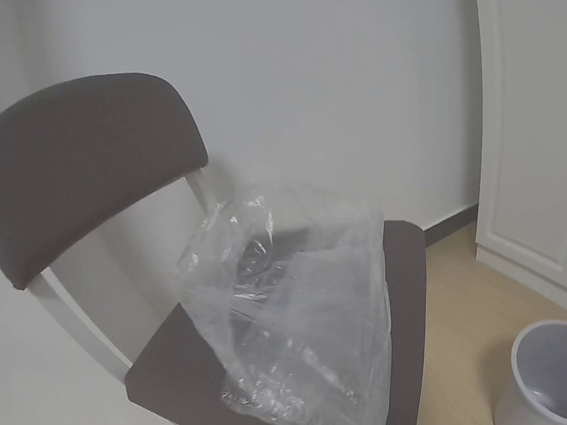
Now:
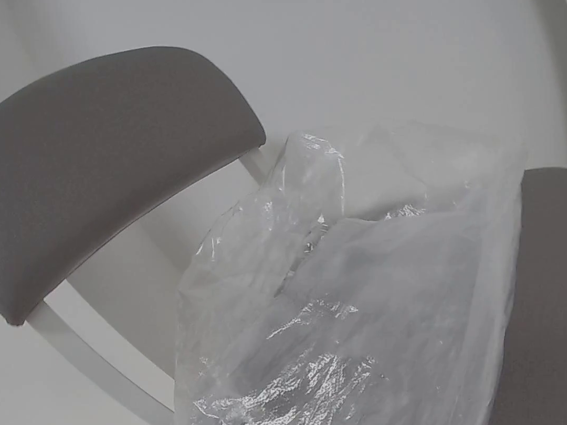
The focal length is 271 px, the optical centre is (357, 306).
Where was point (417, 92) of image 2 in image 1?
[336, 133]
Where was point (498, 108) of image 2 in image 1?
[404, 153]
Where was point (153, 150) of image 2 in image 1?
[129, 171]
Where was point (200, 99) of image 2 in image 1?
[165, 130]
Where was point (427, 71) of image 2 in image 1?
[349, 117]
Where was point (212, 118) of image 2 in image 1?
[171, 146]
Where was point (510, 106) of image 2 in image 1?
[415, 152]
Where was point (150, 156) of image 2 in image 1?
[127, 176]
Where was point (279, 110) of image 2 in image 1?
[221, 133]
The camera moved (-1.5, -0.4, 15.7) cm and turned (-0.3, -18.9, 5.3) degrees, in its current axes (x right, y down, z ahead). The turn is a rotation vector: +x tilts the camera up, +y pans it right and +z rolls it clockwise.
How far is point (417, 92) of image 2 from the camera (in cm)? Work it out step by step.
In image 1: (336, 133)
Lens distortion: too large to triangulate
Estimated depth ~ 50.7 cm
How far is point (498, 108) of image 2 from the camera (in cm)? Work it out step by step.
In image 1: (404, 153)
Lens distortion: too large to triangulate
Estimated depth ~ 58.6 cm
